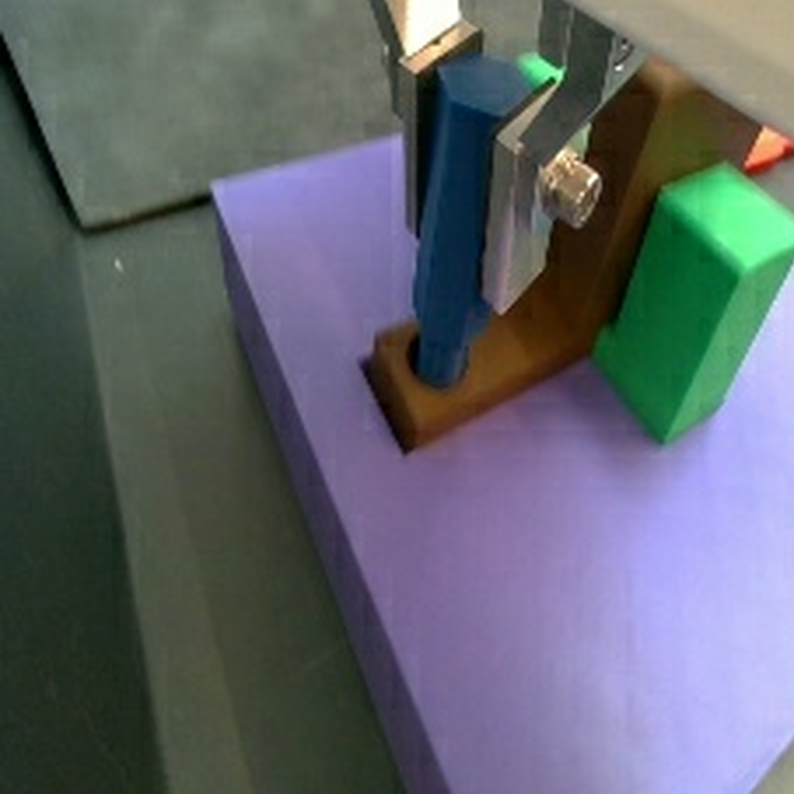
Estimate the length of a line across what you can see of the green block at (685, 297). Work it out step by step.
Real size: about 3.8 cm
Opposite edges: (636, 272), (753, 333)
Size in pixels = sqrt((753 - 636)^2 + (333 - 272)^2) = 132 px
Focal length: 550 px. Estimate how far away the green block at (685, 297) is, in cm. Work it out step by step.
Depth = focal length * real size / size in pixels = 550 * 3.8 / 132 = 15.8 cm
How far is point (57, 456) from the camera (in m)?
0.180
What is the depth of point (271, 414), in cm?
22.5
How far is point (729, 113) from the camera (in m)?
0.162
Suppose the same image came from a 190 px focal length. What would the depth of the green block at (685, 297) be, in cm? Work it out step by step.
Depth = focal length * real size / size in pixels = 190 * 3.8 / 132 = 5.5 cm
